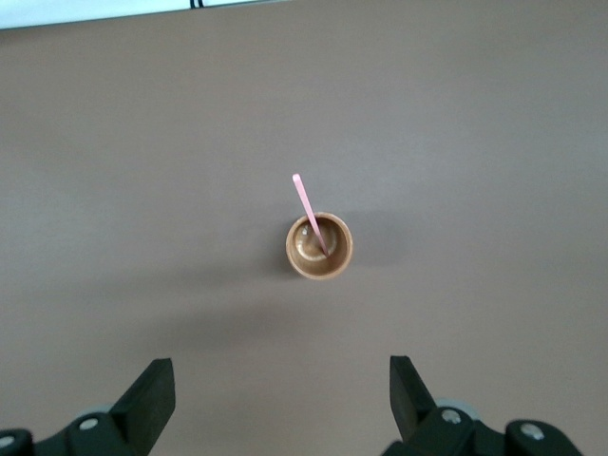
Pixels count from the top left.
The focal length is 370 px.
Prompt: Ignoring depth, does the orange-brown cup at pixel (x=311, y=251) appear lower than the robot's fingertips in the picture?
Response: No.

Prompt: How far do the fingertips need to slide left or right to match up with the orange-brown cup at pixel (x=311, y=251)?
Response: It comes to 2.2 cm to the right.

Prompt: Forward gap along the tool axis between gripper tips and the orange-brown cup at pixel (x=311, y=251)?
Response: 39.7 cm from the fingertips.

